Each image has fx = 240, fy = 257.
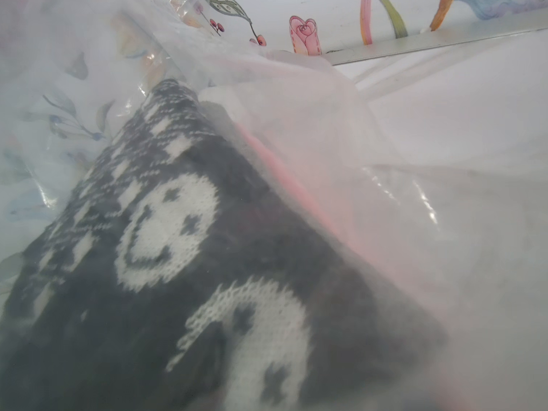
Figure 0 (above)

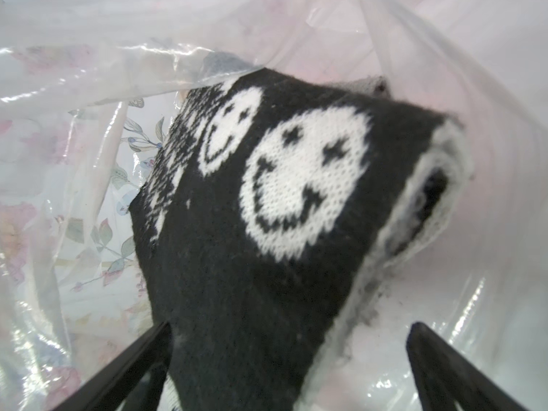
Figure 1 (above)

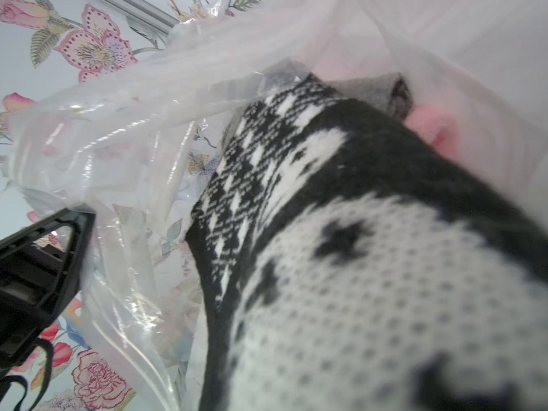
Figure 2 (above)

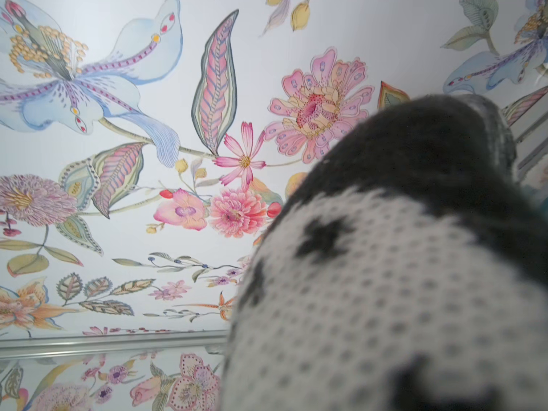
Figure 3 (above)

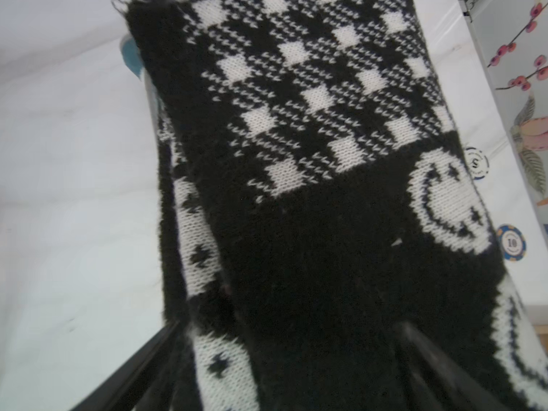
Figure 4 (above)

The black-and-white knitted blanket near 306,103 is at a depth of 15.1 cm.
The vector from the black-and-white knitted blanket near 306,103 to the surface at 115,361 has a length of 24.9 cm.
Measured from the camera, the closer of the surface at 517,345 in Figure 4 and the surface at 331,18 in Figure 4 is the surface at 517,345 in Figure 4.
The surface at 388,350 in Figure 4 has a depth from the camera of 11.6 cm.
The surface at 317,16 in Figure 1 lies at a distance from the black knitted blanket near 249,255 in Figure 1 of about 34.1 cm.
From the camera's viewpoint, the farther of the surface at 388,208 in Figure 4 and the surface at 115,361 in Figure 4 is the surface at 115,361 in Figure 4.
